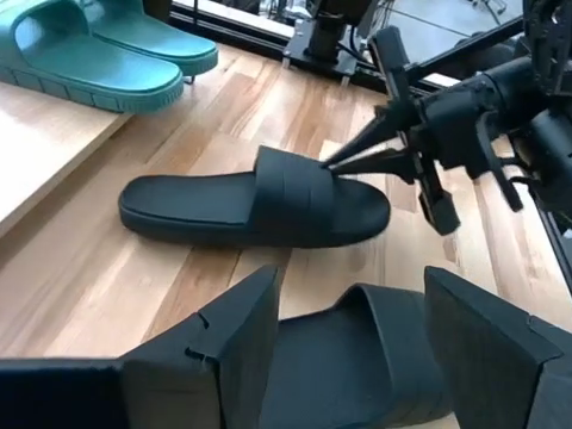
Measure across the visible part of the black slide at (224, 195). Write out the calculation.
Real size ≈ 25.0 cm
Edges: (122, 193), (386, 199)
Size in the image = √((386 − 122)² + (199 − 193)²) = 264 px
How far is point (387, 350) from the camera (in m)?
0.27
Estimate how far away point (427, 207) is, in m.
0.36
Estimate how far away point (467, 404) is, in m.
0.08
